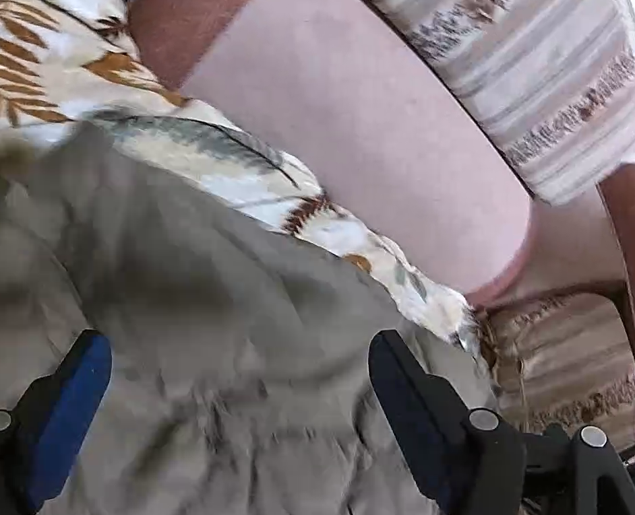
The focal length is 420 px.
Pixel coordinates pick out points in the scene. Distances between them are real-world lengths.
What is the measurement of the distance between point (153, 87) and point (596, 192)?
0.980 metres

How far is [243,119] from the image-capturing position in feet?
1.503

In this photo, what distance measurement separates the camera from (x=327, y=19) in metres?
0.400

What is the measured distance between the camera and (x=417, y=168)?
1.778 feet

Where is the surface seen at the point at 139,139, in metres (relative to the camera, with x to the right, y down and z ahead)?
(-0.153, -0.103, 0.327)

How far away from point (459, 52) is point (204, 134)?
0.336 meters

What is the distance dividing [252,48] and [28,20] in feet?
0.757

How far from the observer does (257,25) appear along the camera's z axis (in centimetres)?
37.8

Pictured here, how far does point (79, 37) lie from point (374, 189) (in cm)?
40.8

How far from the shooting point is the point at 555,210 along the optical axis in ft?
2.775

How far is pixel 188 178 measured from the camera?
0.370m

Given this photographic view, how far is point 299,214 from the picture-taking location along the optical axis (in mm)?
488

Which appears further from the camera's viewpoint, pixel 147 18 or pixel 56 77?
pixel 147 18

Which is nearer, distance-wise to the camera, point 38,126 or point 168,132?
point 38,126

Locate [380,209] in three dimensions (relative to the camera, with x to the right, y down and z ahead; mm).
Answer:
(91, -68, 589)

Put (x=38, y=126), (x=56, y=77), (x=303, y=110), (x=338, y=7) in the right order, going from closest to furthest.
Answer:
(x=38, y=126), (x=56, y=77), (x=338, y=7), (x=303, y=110)

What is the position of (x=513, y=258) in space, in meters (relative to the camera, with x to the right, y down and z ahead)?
(0.381, 0.007, 0.737)

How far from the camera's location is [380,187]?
55.6cm

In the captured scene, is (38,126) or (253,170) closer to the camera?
(38,126)

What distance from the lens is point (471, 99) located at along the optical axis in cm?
52.9

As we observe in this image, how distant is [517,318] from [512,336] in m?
0.039

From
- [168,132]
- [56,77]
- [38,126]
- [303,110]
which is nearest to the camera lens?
[38,126]

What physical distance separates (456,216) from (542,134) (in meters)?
0.204
